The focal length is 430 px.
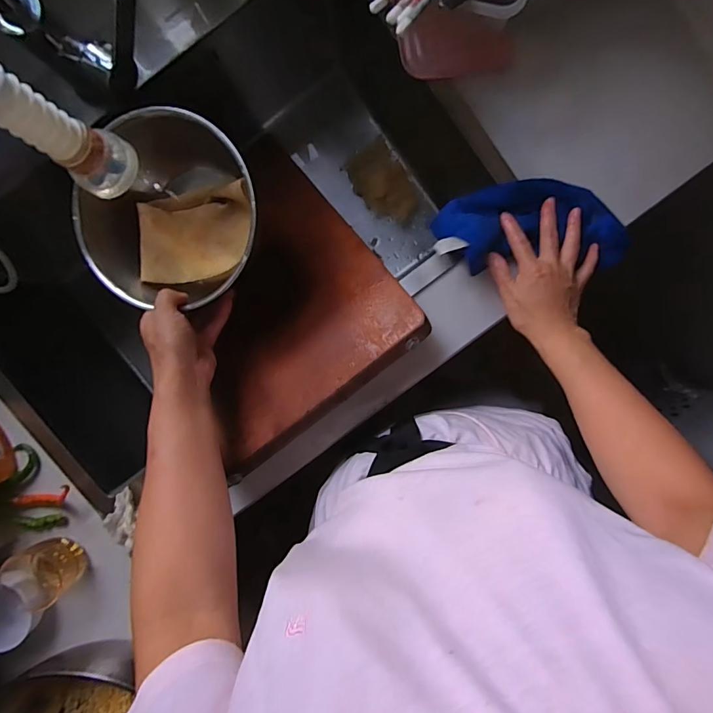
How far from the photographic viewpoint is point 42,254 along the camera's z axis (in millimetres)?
695

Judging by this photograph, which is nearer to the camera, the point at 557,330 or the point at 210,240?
the point at 557,330

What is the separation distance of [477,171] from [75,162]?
0.400m

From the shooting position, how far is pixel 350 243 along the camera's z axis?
0.525 metres

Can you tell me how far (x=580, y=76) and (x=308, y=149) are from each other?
0.400 metres

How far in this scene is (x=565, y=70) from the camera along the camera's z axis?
0.482 m

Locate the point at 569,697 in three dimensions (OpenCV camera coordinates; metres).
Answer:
(0.080, 0.128, 0.155)

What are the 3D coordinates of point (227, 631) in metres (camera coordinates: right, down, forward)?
(-0.099, 0.215, 0.342)

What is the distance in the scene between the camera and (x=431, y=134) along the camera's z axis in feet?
1.835

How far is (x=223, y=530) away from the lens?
0.379m

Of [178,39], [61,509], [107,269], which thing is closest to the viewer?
[107,269]

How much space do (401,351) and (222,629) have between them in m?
0.286

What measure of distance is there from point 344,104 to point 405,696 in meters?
0.752

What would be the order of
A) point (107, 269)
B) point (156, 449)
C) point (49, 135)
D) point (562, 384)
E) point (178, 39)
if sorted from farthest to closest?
point (178, 39) → point (107, 269) → point (562, 384) → point (156, 449) → point (49, 135)

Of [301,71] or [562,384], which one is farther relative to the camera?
[301,71]

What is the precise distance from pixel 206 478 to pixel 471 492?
234 mm

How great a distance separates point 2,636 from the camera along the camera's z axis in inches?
21.00

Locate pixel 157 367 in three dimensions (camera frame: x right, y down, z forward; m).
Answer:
(-0.182, 0.010, 0.408)

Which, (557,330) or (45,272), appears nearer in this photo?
(557,330)

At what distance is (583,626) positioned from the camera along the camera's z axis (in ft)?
0.570

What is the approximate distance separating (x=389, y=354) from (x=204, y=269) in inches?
9.01

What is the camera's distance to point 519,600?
197mm

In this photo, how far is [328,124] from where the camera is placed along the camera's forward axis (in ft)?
2.281
